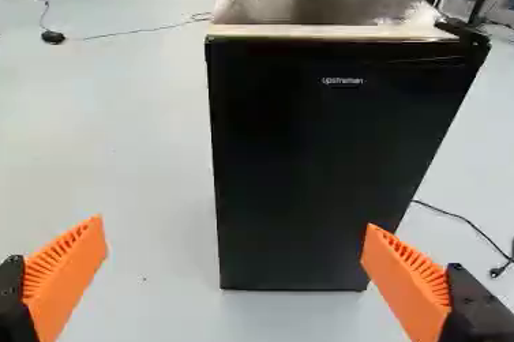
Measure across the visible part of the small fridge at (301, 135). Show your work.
Physical size ≈ 44.8 cm
Edge pixels: (210, 135), (445, 135)
Size in pixels = 445 − 210 = 235 px
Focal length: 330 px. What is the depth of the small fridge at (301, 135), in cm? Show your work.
Distance = focal length × physical size / size in pixels = 330 × 44.8 / 235 = 62.9 cm
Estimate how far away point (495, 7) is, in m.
2.968
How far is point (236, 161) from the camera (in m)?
0.676
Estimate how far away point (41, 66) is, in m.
2.204
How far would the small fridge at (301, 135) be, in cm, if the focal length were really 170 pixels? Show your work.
Distance = focal length × physical size / size in pixels = 170 × 44.8 / 235 = 32.4 cm
